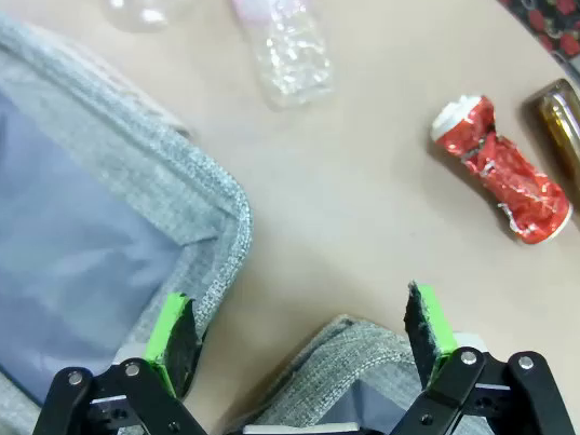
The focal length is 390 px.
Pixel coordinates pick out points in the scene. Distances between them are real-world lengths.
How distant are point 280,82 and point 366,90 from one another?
66mm

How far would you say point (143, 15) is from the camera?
0.260 meters

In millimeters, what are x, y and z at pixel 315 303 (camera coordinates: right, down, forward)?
(18, 59, 264)

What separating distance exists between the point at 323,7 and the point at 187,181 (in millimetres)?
177

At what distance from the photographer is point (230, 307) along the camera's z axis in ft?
0.838

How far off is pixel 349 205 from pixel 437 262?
0.082 metres

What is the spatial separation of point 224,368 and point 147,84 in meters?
0.206

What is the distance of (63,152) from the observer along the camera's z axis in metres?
0.238

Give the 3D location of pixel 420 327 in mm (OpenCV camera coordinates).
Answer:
(43, 36, 121)

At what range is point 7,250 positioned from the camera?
0.229 m

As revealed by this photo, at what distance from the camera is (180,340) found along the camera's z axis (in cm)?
12.1

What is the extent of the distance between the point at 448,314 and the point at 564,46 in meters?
0.831

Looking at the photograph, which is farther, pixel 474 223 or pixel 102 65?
pixel 474 223

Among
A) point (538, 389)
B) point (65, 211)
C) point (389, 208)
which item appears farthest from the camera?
point (389, 208)

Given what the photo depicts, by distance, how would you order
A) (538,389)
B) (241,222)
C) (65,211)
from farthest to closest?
(65,211)
(241,222)
(538,389)

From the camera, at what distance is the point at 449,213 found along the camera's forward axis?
28.4cm

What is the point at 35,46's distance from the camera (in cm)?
17.1

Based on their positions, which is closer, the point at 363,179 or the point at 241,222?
the point at 241,222

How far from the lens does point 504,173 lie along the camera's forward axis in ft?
0.821

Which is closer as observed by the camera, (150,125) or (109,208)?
(150,125)

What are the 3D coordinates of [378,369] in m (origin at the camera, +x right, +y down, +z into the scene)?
(0.062, 0.106, 0.255)

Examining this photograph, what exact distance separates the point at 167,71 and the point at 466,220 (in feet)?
0.825

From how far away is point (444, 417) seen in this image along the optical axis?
0.077m
